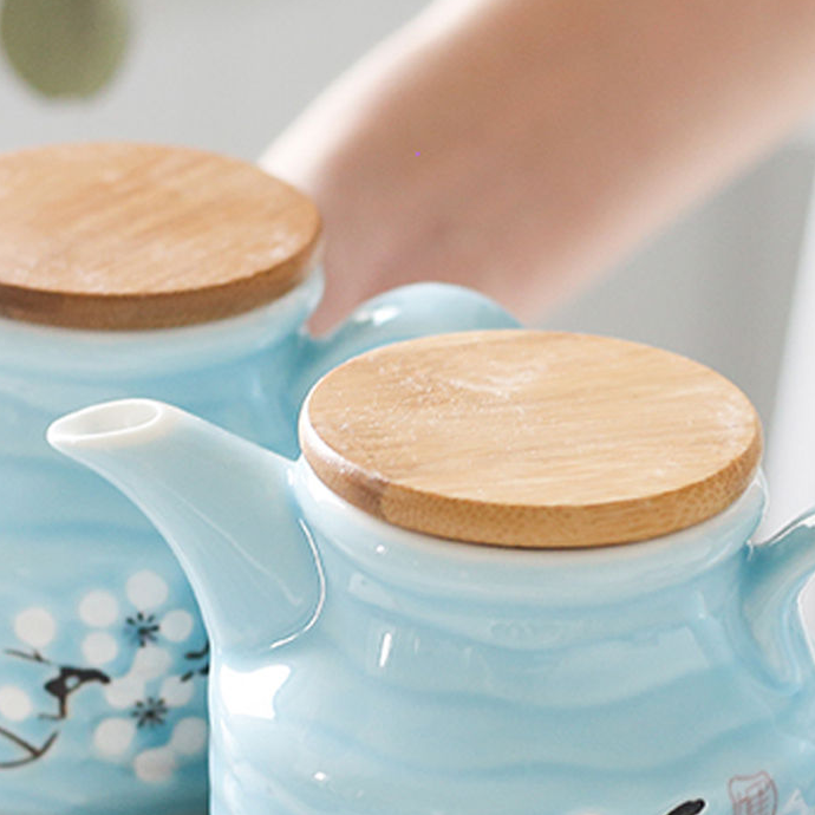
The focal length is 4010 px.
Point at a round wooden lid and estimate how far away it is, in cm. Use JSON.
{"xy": [533, 439], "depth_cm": 62.2}
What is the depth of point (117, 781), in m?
0.696
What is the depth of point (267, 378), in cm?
69.4
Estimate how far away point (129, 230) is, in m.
0.695
